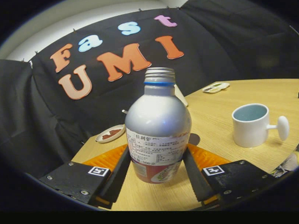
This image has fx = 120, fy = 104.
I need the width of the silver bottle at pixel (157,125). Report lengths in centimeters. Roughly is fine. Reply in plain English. 6 cm, roughly.
